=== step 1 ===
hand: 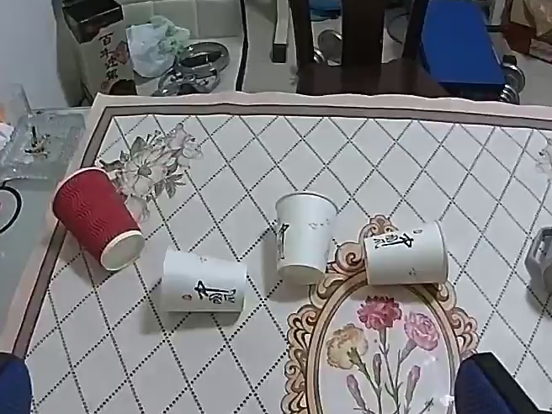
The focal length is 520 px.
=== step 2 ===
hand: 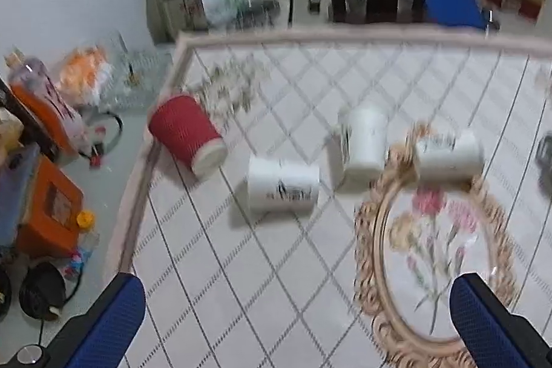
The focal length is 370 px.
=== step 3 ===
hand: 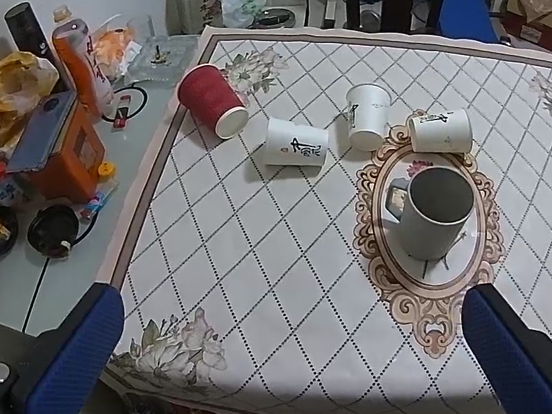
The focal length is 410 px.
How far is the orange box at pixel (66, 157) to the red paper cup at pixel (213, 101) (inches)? 9.6 inches
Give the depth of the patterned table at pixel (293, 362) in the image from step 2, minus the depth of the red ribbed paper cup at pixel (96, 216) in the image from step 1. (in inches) -8.2 inches
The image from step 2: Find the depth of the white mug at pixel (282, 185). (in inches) 17.7 inches
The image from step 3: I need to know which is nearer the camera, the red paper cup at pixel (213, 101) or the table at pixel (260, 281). the table
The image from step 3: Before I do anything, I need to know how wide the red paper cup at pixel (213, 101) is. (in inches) 3.1 inches
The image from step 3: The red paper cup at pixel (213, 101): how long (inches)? 5.2 inches
